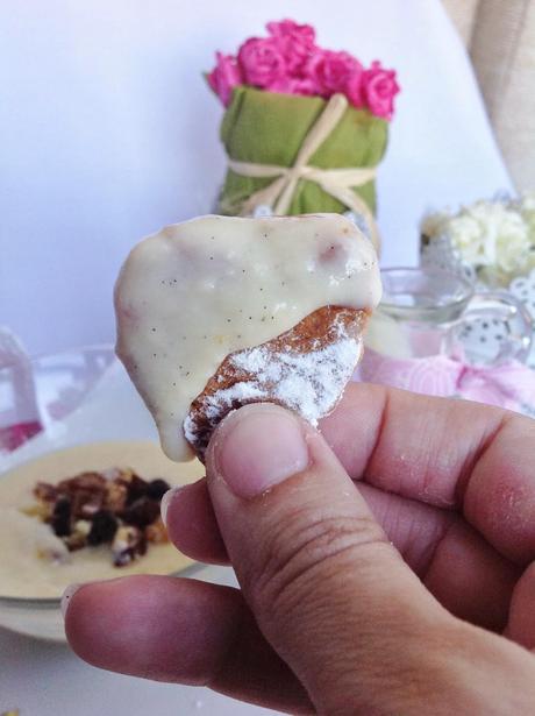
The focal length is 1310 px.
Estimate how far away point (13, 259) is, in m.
0.62
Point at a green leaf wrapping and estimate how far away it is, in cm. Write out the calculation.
Location: (283, 143)
Edges: (221, 140), (384, 153)
Size in pixels = √((384 - 221)² + (153 - 140)²) = 164 px
True size ≈ 7.2 cm
Depth = focal length · true size / size in pixels = 1310 · 7.2 / 164 = 57.5 cm
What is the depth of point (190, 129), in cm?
66.2
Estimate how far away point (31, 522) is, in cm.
49.4
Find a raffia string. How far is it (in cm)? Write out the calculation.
Location: (311, 174)
Edges: (229, 168), (375, 167)
Size in pixels = √((375 - 229)² + (168 - 167)²) = 146 px
True size ≈ 6.4 cm
Depth = focal length · true size / size in pixels = 1310 · 6.4 / 146 = 57.4 cm
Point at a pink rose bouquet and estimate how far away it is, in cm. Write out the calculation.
Location: (302, 125)
Edges: (268, 25), (377, 241)
Size in pixels = √((377 - 268)² + (241 - 25)²) = 242 px
True size ≈ 10.6 cm
Depth = focal length · true size / size in pixels = 1310 · 10.6 / 242 = 57.4 cm
